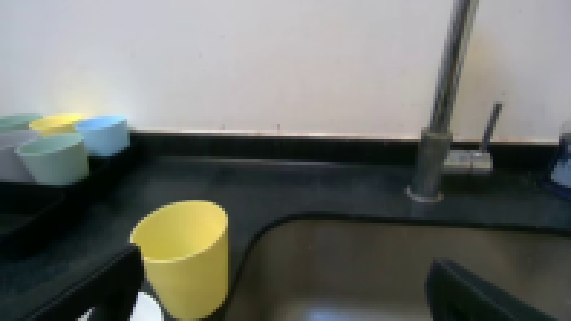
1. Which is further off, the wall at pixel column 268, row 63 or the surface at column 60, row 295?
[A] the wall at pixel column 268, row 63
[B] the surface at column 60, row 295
A
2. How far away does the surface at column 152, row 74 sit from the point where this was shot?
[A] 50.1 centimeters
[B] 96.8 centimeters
A
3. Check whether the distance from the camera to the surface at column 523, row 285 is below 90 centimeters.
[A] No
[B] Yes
B
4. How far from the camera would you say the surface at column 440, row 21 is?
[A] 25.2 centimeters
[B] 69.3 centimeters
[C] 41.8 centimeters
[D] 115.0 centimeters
C
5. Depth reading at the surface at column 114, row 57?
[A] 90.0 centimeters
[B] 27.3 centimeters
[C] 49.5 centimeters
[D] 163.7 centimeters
C
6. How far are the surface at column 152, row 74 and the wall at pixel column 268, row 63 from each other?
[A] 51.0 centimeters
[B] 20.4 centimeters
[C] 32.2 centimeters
B
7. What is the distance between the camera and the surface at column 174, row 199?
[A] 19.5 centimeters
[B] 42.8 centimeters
B
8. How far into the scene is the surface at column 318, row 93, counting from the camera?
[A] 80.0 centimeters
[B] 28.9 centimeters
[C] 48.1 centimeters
C
